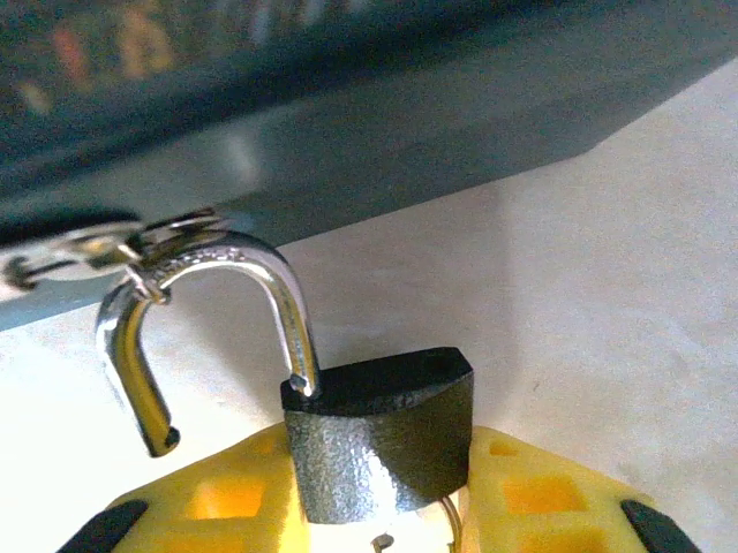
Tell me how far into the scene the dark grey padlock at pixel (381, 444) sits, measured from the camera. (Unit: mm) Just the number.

72

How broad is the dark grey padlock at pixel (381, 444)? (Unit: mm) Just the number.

31

